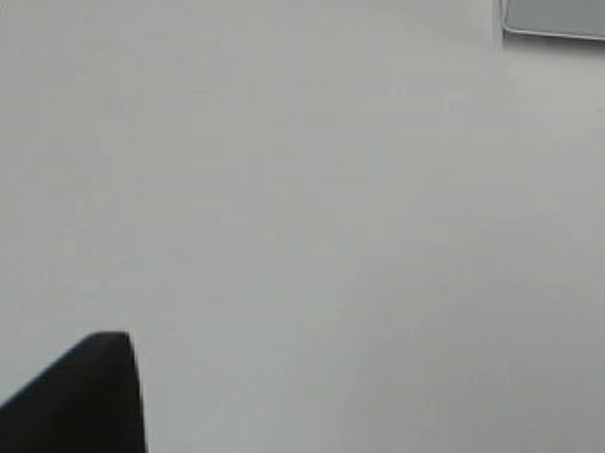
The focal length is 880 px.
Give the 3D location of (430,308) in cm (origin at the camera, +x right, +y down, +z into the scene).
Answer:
(6.1, 3.9, 41.9)

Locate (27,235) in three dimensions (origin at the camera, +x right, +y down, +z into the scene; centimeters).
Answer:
(-13.7, 0.4, 46.4)

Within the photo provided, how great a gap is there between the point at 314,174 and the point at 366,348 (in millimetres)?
110

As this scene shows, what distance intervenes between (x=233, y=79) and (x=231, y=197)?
3.58 inches

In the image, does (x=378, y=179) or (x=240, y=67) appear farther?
(x=240, y=67)

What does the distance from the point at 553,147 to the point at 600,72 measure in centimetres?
7.0

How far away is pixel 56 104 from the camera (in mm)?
522

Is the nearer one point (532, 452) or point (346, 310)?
point (532, 452)

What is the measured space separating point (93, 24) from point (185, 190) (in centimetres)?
15.7

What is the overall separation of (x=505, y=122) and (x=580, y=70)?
64mm

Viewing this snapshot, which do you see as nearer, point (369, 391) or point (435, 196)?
point (369, 391)

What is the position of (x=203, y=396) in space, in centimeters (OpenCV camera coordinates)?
(-4.3, 7.4, 40.1)

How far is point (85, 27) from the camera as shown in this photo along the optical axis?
22.18 inches

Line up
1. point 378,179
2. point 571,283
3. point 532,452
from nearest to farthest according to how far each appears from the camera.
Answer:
point 532,452 → point 571,283 → point 378,179

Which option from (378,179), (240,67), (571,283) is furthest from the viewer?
(240,67)

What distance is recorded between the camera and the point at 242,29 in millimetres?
553

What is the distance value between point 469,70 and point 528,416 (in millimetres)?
221

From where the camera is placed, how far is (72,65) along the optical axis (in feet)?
1.78

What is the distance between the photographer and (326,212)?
1.509 ft

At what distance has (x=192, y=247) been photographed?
1.482 ft

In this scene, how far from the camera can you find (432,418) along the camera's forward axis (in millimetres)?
386

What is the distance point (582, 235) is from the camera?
0.44 m

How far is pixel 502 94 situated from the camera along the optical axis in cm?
50.4
